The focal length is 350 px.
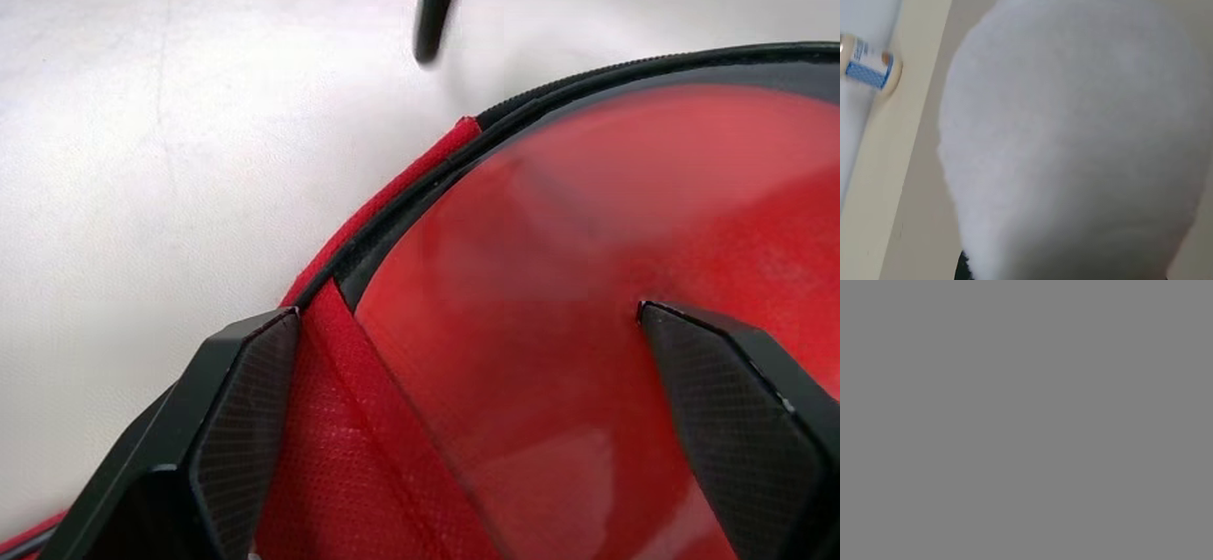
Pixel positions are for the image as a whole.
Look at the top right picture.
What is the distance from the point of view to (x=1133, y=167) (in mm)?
66

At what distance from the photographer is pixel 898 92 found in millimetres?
457

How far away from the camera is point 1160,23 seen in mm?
76

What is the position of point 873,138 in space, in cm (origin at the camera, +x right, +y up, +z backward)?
(-21.8, 0.2, -48.5)

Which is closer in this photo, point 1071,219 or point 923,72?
point 1071,219

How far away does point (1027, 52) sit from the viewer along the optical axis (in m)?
0.069

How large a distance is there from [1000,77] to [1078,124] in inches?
0.72

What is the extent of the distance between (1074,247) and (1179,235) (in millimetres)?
23

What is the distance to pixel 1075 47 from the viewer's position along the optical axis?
0.068 metres

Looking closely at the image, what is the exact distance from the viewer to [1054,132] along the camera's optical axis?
0.222 ft

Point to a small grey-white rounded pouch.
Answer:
(1080, 155)

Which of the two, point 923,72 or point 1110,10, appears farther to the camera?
point 923,72

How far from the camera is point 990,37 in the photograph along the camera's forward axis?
7.3 cm

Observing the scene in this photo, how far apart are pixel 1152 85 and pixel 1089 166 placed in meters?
0.020

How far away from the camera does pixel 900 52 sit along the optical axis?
50.8 centimetres

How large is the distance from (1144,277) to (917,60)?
1.385 feet

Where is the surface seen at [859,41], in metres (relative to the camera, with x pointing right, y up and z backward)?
(-0.218, 0.129, -0.448)
